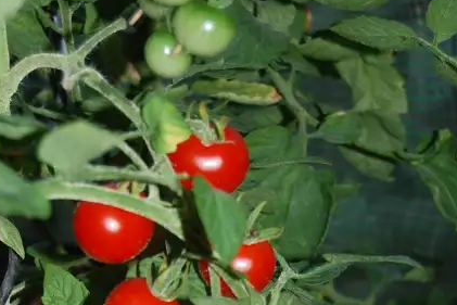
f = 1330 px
Question: How long is the ripe red tomato at [111, 232] from one end to the other, in inches?
Answer: About 1.1in.

Question: How much distance separates the camera from the ripe red tomato at [111, 232], in inches?
Answer: 18.3in from the camera.

